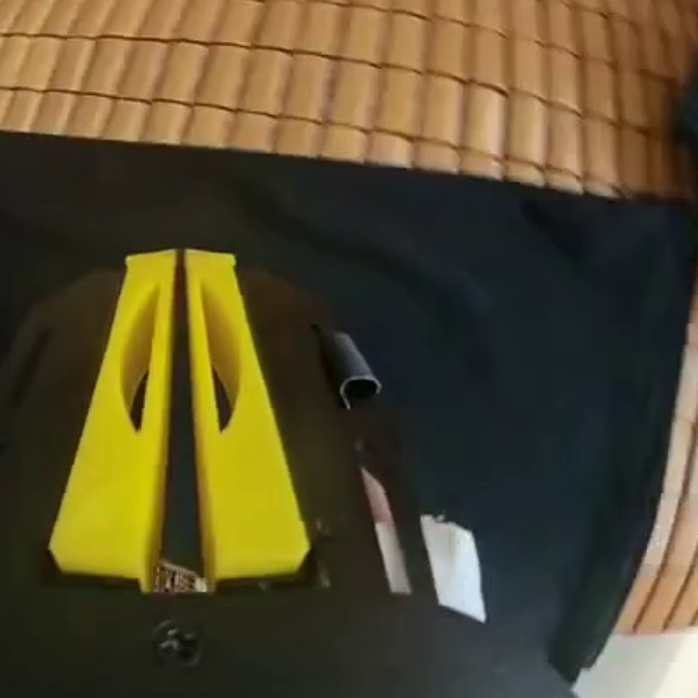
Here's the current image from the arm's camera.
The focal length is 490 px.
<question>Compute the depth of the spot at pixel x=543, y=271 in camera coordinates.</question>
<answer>26.2 centimeters</answer>
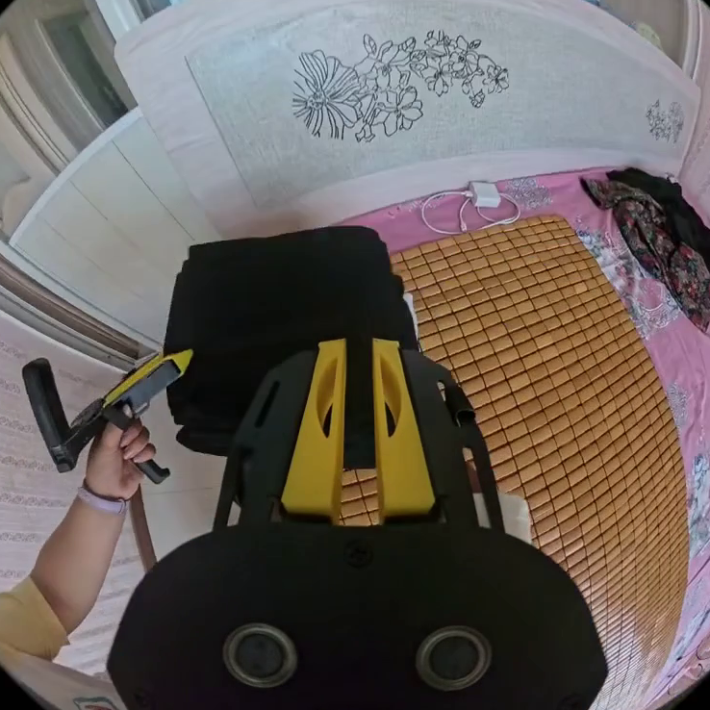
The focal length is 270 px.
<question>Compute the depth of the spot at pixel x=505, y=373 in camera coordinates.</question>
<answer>40.7 centimeters</answer>
